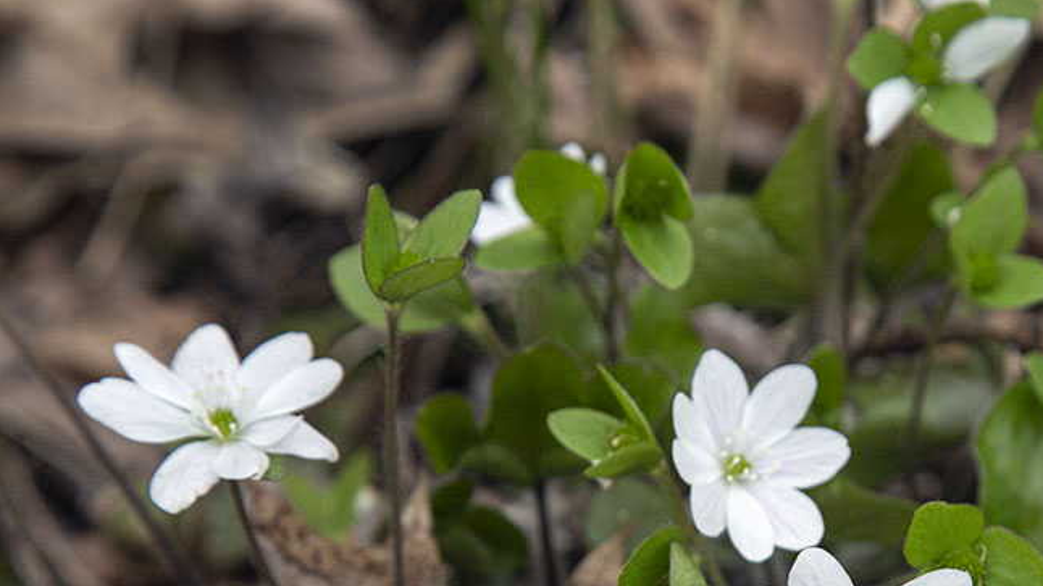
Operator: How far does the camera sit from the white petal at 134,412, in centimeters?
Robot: 15.4 cm
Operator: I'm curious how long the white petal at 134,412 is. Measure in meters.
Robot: 0.011 m
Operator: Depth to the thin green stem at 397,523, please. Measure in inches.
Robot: 6.4 in
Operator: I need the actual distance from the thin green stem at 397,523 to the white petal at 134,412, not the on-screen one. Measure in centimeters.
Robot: 2.5 cm
